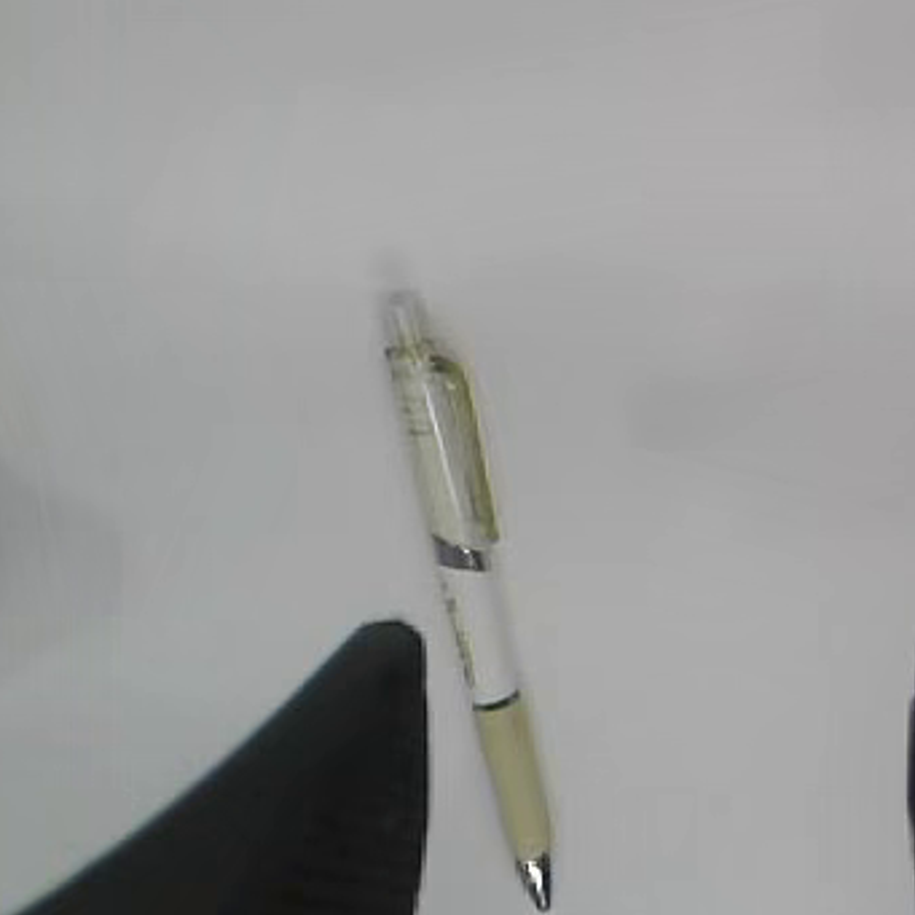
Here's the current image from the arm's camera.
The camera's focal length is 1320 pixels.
Compute the lateral displacement of the pen near <436, 398> from the center of the fingertips. Report lengths in centimetres. Round it.
Answer:
Left 5 cm
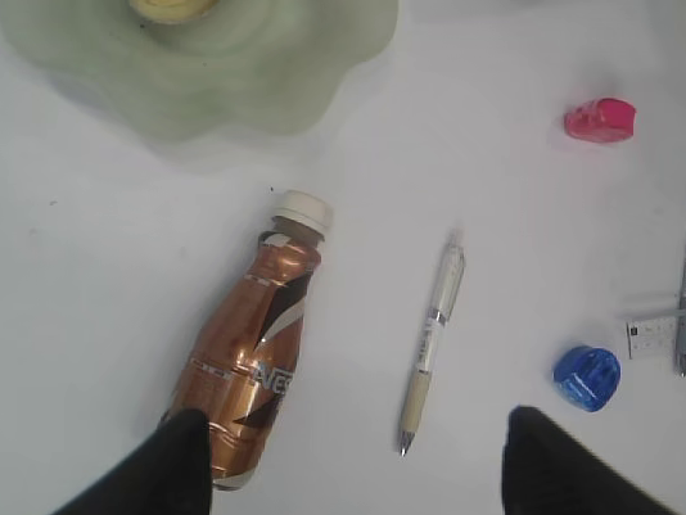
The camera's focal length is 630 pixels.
Compute the lateral displacement of the bottle near <238, 373> from the center of the fingertips. Report lengths in centimetres. Round it.
Answer:
Left 6 cm
